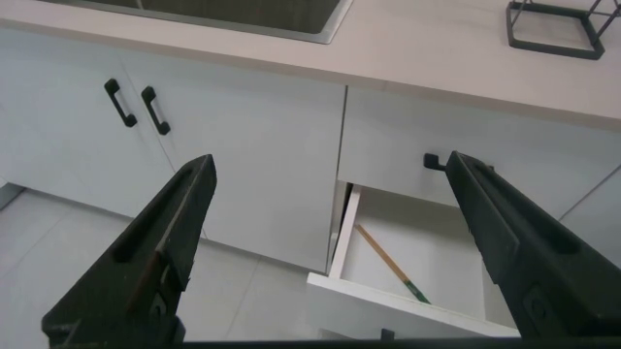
What's the length of the vector from point x=476, y=130 to point x=511, y=168 in millimeters? Return JSON.
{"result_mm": 87}
Which lies at the greater depth: point x=511, y=168 or point x=221, y=299? Return JSON.
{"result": "point x=221, y=299"}
Estimate the distance between the camera and point x=418, y=111. Give it in millimeters. Return JSON.
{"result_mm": 415}
Point x=277, y=219 or point x=401, y=161, farther from camera? Return JSON.
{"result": "point x=277, y=219"}
how far between point x=221, y=299 and point x=418, y=111
Give it in millimeters. Return JSON.
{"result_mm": 728}
